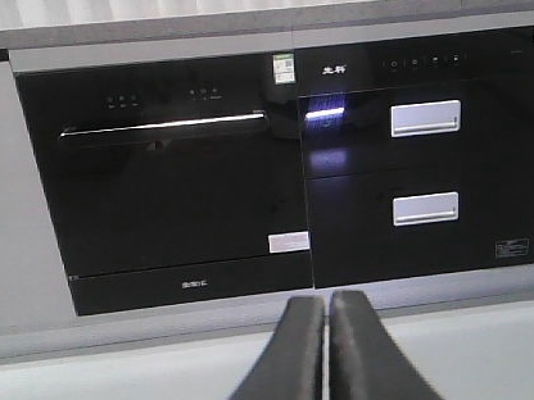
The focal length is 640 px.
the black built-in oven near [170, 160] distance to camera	145 cm.
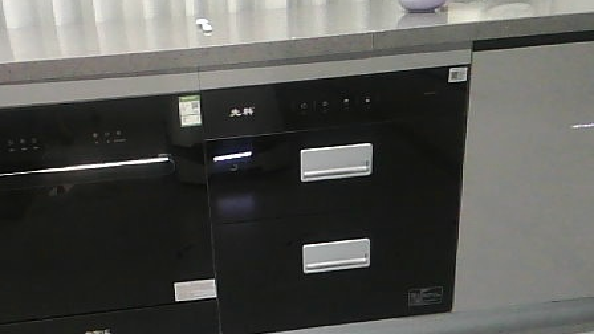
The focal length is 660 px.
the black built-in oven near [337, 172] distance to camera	149 cm.
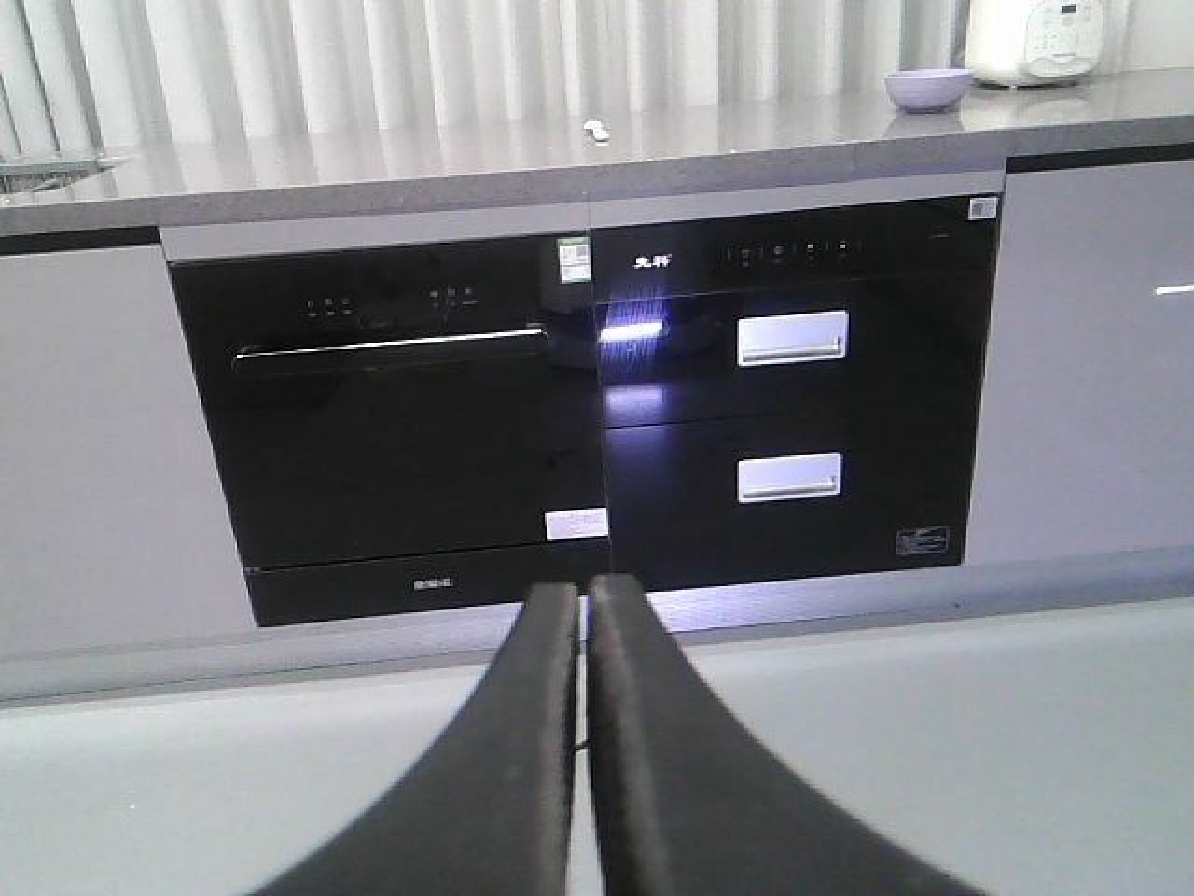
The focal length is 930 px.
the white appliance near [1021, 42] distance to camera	163 cm.
